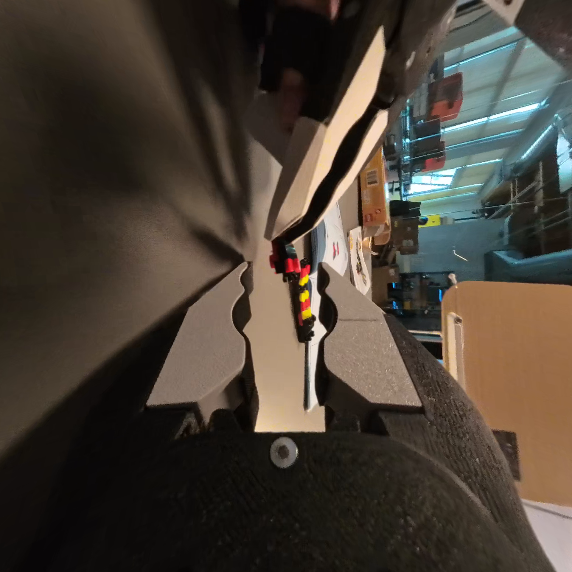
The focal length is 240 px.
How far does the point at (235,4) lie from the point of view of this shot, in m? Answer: Approximately 0.15 metres.
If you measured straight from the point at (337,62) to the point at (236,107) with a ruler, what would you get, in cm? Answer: Roughly 8 centimetres in a straight line.
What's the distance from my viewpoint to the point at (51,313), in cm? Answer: The depth is 7 centimetres.
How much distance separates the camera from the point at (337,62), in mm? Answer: 95 millimetres.
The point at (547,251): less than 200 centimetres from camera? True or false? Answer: False.
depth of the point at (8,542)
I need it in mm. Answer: I'd estimate 63 millimetres.
